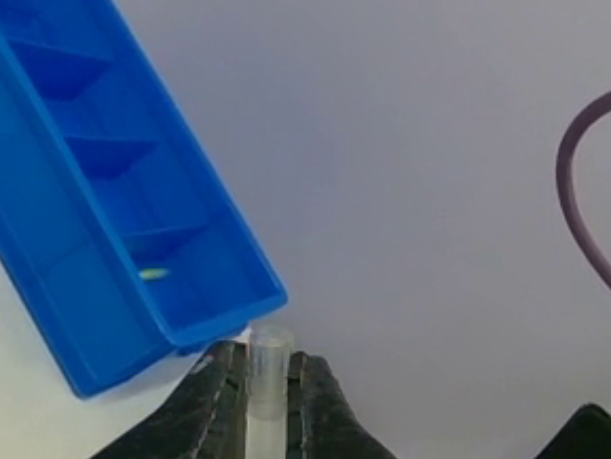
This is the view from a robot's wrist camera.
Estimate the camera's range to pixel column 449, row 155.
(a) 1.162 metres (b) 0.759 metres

b

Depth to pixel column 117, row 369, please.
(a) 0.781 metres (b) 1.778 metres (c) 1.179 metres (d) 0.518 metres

d

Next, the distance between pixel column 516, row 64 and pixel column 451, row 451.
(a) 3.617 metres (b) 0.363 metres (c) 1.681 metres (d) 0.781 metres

b

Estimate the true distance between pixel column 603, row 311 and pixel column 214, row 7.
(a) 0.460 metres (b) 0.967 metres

a

